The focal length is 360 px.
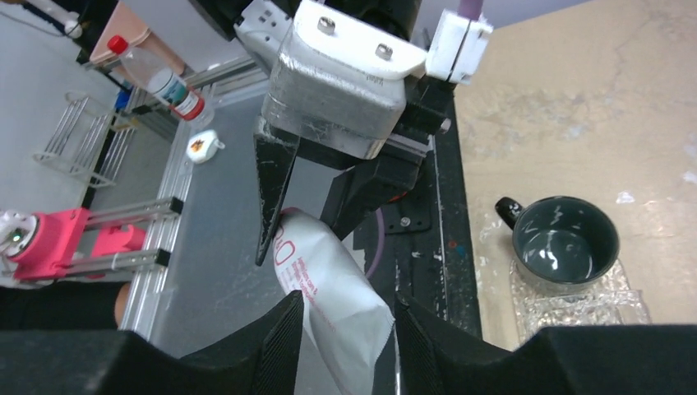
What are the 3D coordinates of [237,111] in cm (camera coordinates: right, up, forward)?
(-25.9, 19.9, 78.5)

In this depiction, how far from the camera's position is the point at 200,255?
64.6 centimetres

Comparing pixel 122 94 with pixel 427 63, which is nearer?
pixel 427 63

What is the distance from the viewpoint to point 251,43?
43.5 cm

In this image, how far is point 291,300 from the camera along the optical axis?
118mm

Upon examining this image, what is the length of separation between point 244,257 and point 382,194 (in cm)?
47.1

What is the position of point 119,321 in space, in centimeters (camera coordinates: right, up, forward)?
(-48.3, -24.5, 72.5)

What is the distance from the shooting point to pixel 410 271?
0.483 m

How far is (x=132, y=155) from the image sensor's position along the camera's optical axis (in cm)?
257.4

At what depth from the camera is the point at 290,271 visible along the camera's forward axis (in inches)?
7.47

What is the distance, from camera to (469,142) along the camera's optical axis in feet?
1.749

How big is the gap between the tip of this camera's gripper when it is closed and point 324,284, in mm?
15

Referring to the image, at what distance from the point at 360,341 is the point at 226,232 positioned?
569mm

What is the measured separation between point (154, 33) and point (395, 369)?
3.089 ft

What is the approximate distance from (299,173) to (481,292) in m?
0.358

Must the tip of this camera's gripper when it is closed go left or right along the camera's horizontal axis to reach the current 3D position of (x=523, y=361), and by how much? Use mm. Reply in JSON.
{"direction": "right", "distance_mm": 22}

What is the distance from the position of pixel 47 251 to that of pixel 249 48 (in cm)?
67.1

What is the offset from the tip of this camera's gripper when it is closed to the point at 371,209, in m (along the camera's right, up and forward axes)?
(0.012, 0.032, 0.057)

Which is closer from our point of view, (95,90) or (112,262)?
(112,262)

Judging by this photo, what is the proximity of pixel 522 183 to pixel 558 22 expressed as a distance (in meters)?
0.289

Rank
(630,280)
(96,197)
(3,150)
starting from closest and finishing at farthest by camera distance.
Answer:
1. (630,280)
2. (3,150)
3. (96,197)

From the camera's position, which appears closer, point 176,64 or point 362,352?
point 362,352

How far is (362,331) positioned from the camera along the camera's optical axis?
0.412 ft

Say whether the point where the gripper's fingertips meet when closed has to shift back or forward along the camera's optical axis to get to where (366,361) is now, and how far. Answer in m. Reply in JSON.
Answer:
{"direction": "back", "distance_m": 0.023}

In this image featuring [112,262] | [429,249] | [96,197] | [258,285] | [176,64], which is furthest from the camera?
[96,197]

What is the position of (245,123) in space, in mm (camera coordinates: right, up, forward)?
(-231, 165, 752)

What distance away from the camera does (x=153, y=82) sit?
0.702 metres
